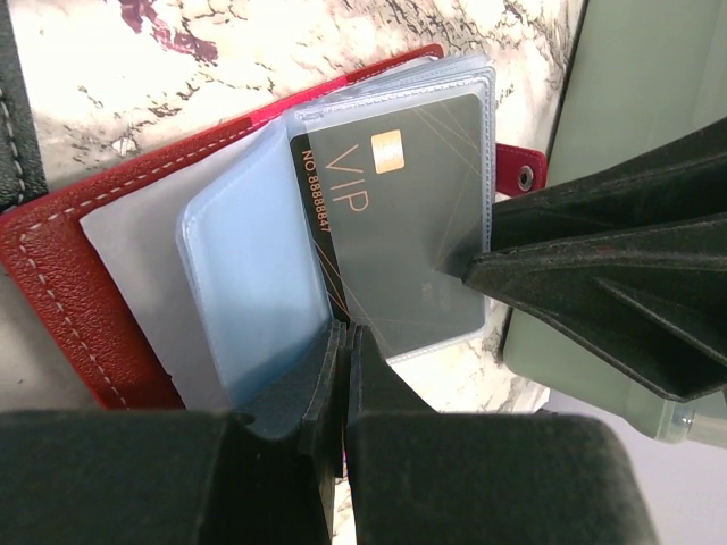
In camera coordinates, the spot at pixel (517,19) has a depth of 0.244m.
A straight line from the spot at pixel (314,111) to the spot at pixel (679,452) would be 0.650m long.
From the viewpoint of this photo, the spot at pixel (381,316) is 0.148m away.
